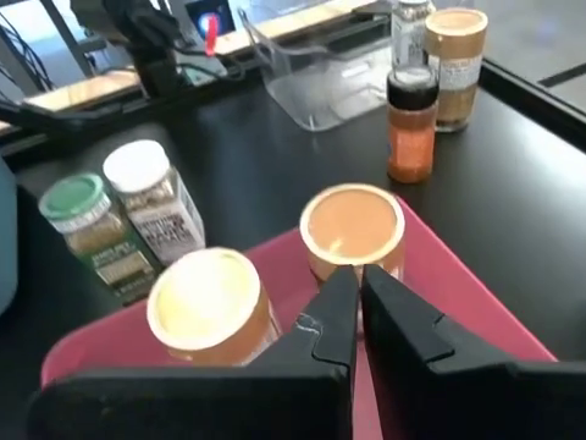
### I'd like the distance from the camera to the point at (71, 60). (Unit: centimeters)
247.2

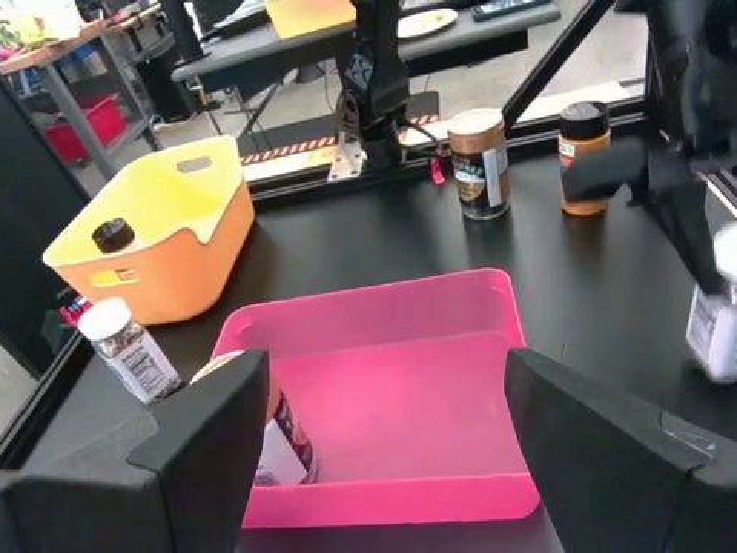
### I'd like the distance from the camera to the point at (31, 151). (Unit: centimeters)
162.9

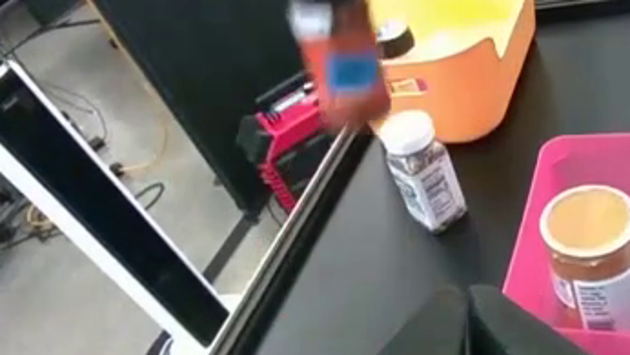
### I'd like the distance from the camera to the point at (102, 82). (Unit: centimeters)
380.0

